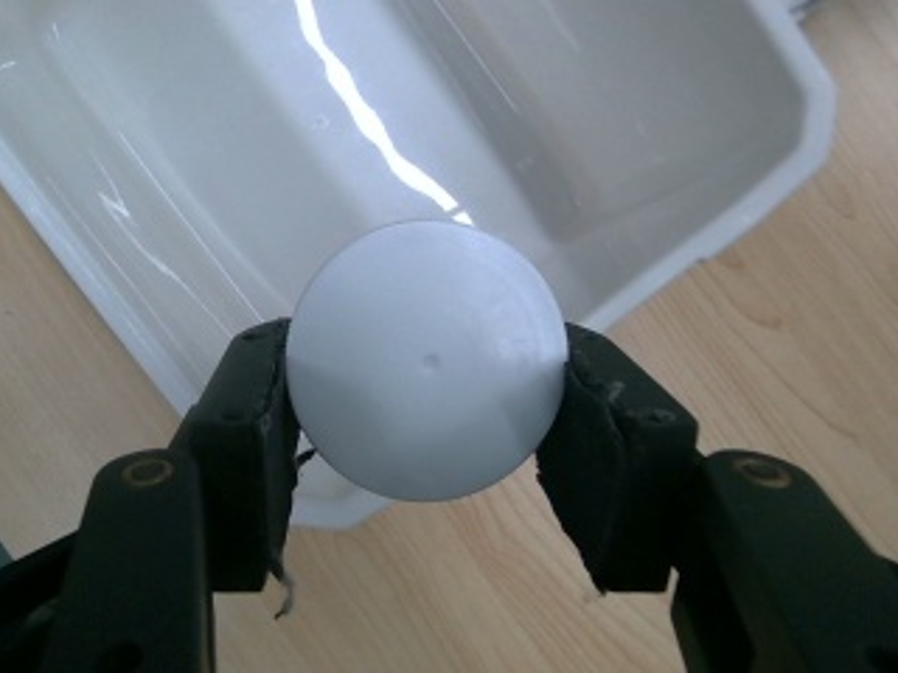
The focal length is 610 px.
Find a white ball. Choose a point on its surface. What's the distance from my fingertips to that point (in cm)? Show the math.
Where the fingertips would meet: at (414, 371), depth ≈ 11.2 cm
White ball: at (427, 351), depth ≈ 8.8 cm
Ahead = object depth − fingertip depth = 8.8 − 11.2 = -2.4 cm
Right of the fingertips ≈ 0.0 cm
Down from the fingertips ≈ -0.4 cm
Straight-line distance = √(ahead² + right² + down²) = √((-2.4)² + 0.0² + (-0.4)²) = 2.4 cm
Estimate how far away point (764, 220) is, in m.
0.28
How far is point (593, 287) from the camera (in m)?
0.28
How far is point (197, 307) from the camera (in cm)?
27.3
